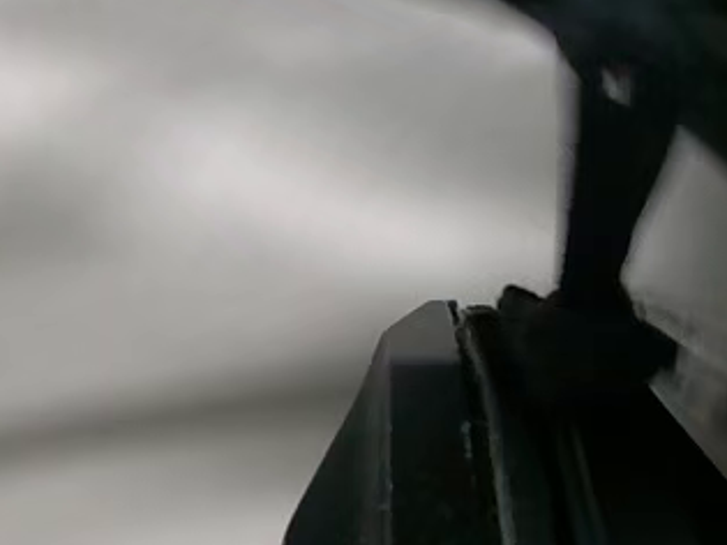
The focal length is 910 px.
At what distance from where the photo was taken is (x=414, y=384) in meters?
0.072

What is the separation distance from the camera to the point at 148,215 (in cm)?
14.4

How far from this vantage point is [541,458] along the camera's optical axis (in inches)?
2.59

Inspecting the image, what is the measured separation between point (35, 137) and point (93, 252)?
0.074 feet

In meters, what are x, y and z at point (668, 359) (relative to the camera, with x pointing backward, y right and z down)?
(-0.074, 0.025, 0.007)

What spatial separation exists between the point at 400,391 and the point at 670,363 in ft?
0.073

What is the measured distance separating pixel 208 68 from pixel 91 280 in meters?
0.040

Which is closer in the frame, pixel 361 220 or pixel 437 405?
pixel 437 405

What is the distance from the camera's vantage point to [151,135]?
14.8cm

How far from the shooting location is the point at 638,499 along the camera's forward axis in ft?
0.206

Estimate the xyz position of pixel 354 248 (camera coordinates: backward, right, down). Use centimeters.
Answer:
(-14.2, -0.1, -0.4)

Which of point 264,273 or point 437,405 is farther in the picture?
point 264,273

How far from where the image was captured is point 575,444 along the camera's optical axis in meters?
0.066

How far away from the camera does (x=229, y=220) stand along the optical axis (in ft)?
0.473

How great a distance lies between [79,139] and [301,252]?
41 mm

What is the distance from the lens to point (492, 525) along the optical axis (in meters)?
0.062

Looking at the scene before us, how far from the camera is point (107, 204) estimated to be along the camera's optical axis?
0.144 meters

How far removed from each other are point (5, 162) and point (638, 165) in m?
0.108

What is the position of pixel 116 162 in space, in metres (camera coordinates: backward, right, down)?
(-0.146, -0.039, -0.018)

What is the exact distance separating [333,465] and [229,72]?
97mm
